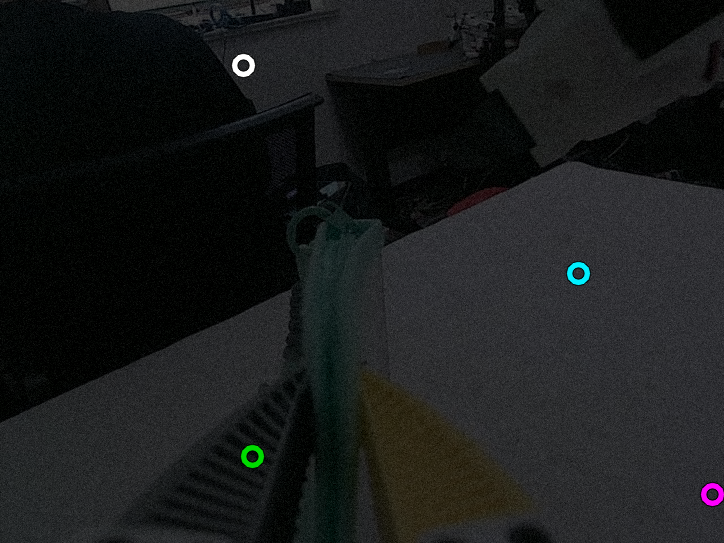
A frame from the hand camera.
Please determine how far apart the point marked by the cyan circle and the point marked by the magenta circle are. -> 23.0cm
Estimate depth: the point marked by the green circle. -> 9.4cm
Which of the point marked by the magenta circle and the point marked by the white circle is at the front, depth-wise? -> The point marked by the magenta circle
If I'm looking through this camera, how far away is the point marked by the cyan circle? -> 47.1cm
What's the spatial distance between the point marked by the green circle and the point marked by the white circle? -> 233.2cm
